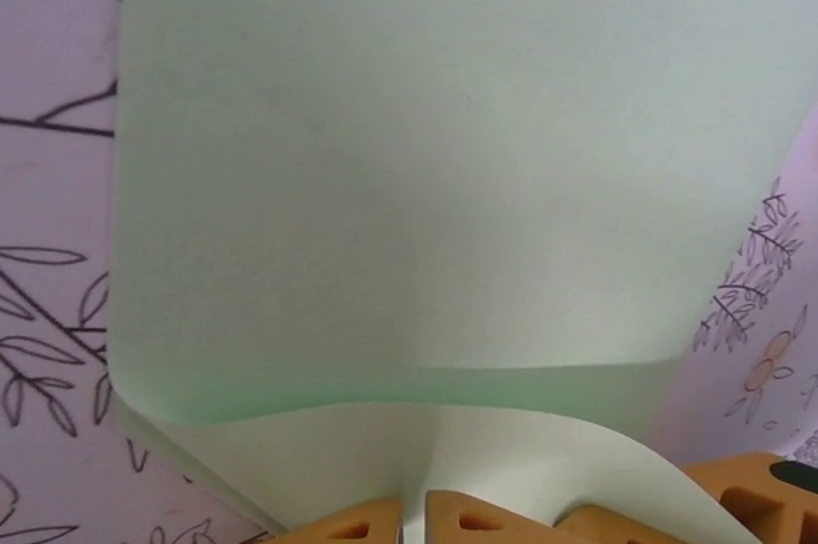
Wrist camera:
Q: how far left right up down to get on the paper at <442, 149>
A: 0.1 in to the right / 2.2 in up
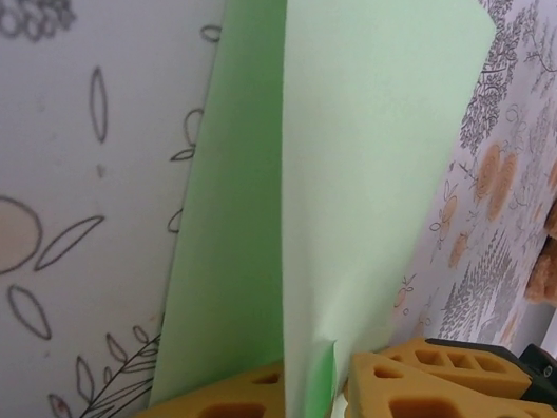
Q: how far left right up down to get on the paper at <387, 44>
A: 0.5 in to the right / 2.7 in up
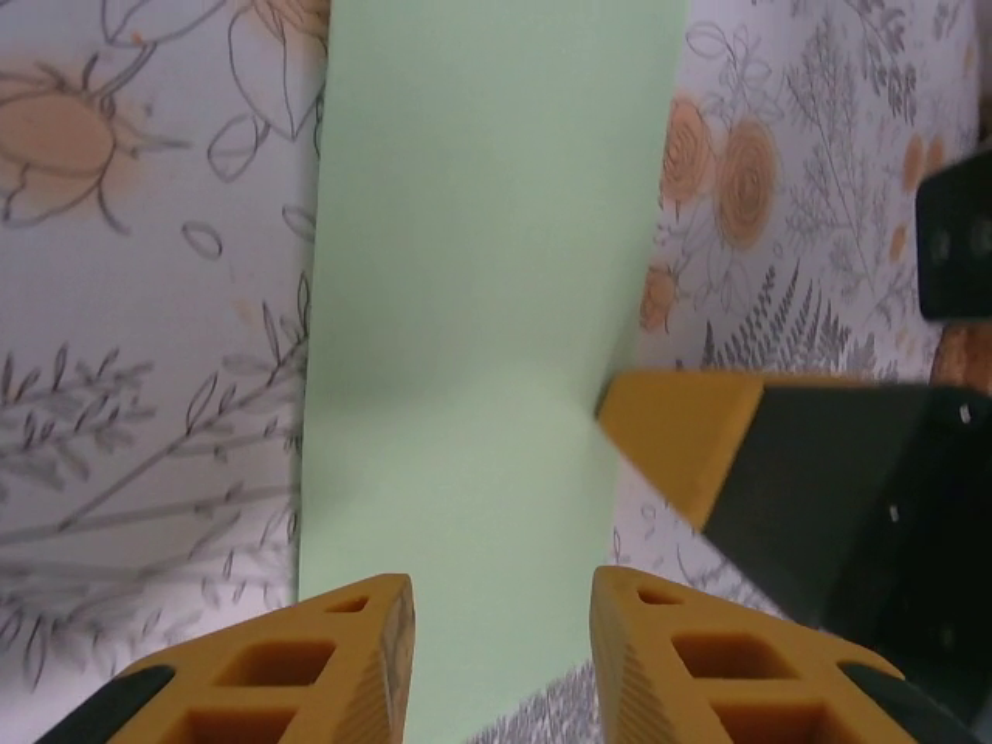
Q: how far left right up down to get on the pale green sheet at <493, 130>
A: 0.1 in to the left / 2.5 in up
